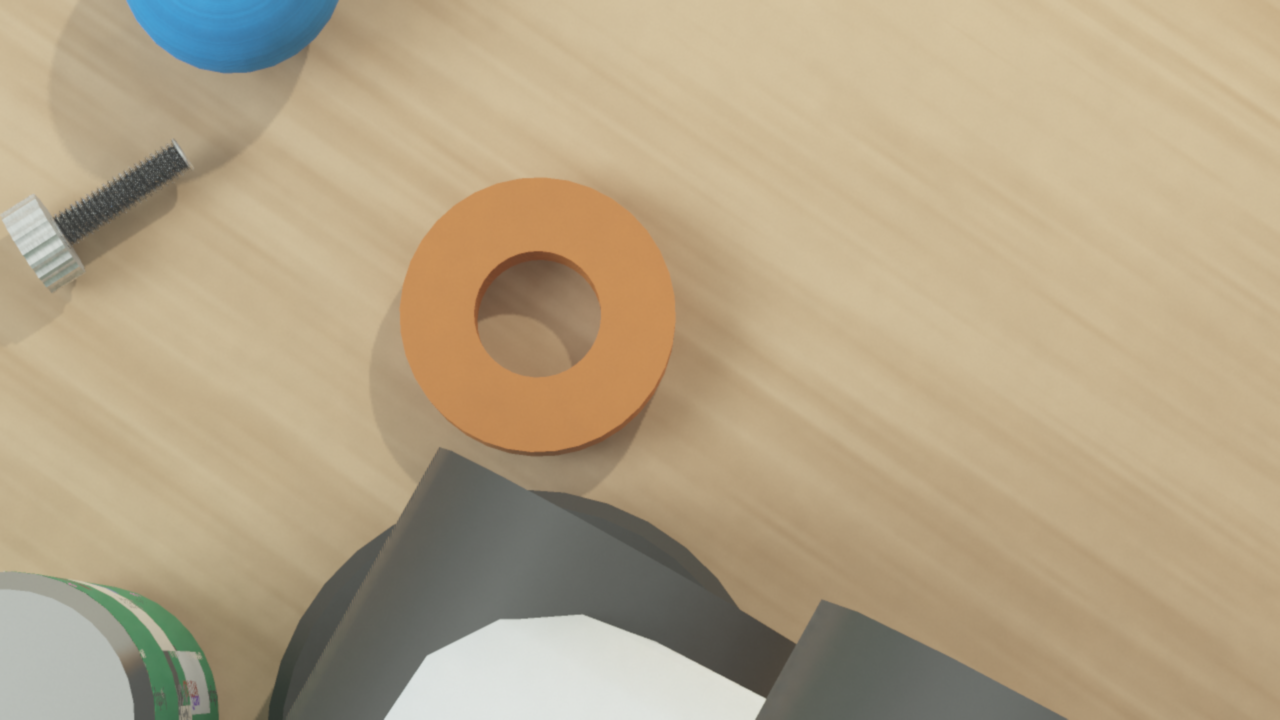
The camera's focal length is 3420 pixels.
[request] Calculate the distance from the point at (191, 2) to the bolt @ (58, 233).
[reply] I get 2.9 inches.
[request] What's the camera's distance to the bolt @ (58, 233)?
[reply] Around 34.0 inches.
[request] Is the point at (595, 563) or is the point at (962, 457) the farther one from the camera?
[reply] It's the point at (962, 457).
